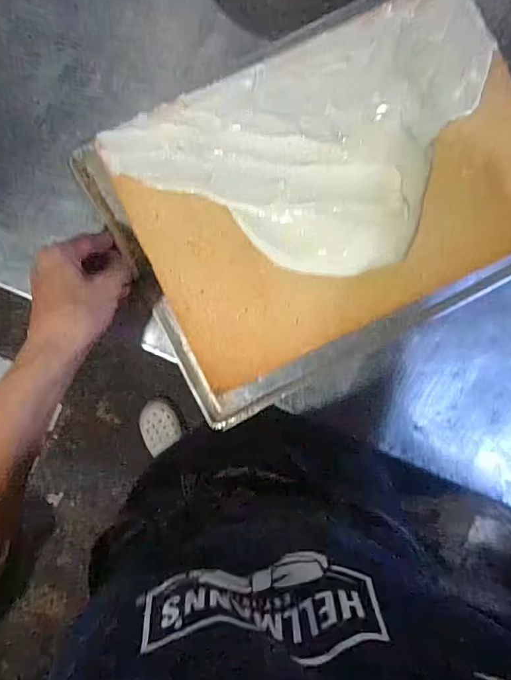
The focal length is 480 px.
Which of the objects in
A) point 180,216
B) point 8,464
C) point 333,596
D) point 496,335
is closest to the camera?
point 333,596

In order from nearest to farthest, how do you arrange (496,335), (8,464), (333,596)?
(333,596) → (8,464) → (496,335)

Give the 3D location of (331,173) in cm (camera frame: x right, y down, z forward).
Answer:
(7.3, -16.1, 46.1)

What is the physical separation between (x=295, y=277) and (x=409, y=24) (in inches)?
10.56

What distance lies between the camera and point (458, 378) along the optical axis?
1.683ft

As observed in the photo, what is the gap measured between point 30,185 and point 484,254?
0.459 metres

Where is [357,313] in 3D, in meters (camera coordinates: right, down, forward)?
(0.102, -0.026, 0.473)

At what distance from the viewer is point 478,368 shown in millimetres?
513

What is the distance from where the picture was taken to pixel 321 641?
23.3 cm

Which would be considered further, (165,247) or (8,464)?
(165,247)

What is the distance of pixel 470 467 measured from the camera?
51.5cm

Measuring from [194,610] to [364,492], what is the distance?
0.966 feet

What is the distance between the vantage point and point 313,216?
46.2 centimetres

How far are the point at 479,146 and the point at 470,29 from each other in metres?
0.112

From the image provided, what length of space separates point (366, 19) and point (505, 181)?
0.682ft

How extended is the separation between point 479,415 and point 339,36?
41.6cm

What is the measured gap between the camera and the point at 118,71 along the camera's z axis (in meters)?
0.486

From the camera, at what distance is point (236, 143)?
0.463 meters

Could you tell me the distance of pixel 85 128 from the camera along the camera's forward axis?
0.488 metres

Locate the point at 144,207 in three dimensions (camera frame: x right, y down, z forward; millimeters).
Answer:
(-105, -126, 457)

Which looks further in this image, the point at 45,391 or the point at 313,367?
the point at 313,367

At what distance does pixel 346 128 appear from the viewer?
18.22 inches

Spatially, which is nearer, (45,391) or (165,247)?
(45,391)
